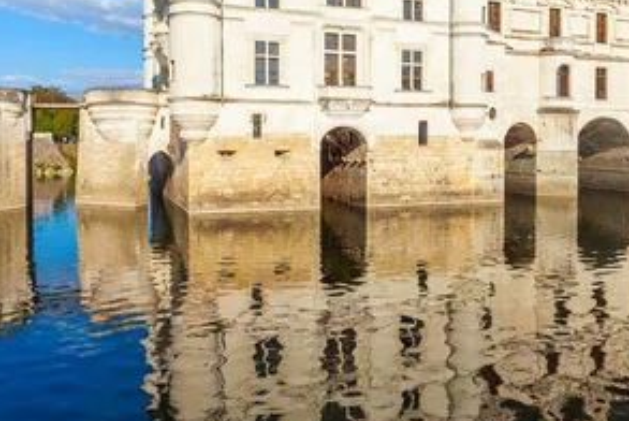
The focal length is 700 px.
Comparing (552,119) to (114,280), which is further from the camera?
(552,119)

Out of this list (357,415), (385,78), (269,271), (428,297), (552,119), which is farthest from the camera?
(552,119)

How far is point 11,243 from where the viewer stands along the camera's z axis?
27.3 meters

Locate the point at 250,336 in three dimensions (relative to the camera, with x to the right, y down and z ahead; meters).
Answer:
(-1.31, 2.56, 14.79)

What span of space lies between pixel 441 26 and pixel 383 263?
16597 millimetres

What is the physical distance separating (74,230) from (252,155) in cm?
824

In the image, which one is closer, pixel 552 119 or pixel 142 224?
pixel 142 224

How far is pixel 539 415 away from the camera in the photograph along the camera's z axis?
10.6 m

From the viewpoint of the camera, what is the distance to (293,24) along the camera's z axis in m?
32.0

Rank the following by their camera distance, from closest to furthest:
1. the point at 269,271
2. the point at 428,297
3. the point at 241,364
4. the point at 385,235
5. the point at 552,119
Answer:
the point at 241,364
the point at 428,297
the point at 269,271
the point at 385,235
the point at 552,119

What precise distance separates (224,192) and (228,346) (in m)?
18.4

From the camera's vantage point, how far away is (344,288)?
1891 centimetres

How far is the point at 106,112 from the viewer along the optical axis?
114ft

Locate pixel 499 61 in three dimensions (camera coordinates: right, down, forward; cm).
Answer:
(1025, -830, 3793)

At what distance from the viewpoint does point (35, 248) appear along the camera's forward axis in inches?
1037

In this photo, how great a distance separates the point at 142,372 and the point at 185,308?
4.51 metres

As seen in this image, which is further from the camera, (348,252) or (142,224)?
(142,224)

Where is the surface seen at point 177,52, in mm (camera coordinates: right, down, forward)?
(-5983, -6938, 30584)

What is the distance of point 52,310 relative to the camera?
17336mm

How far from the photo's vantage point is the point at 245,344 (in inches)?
560

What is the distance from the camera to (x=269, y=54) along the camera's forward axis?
32.0m

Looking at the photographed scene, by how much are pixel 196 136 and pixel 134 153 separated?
5753 millimetres

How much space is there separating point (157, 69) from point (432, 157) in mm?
18166
